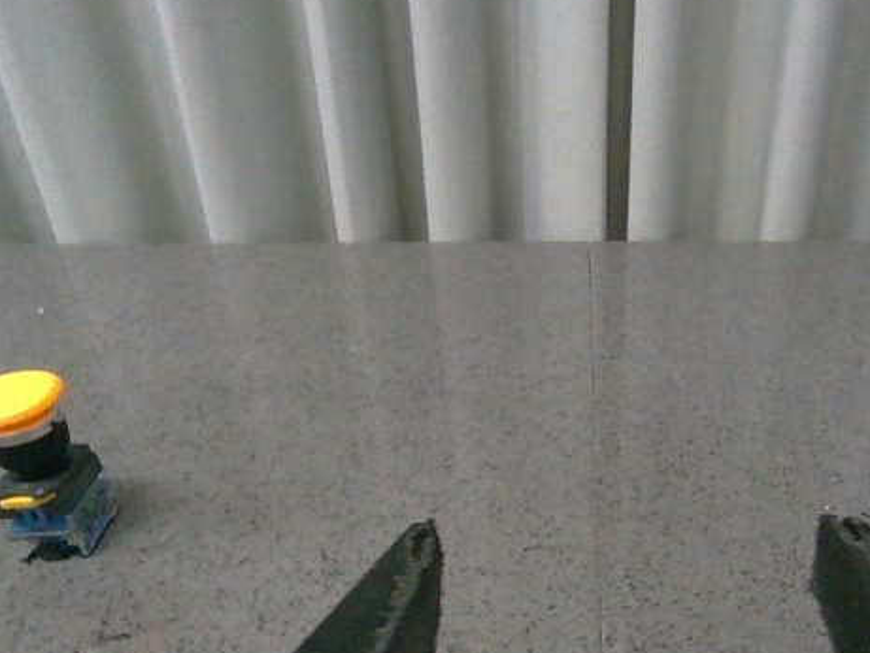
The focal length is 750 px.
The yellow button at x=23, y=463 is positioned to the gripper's left.
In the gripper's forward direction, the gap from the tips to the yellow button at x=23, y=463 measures 164 mm.
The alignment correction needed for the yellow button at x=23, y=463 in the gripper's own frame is 217 mm to the left and 112 mm down.
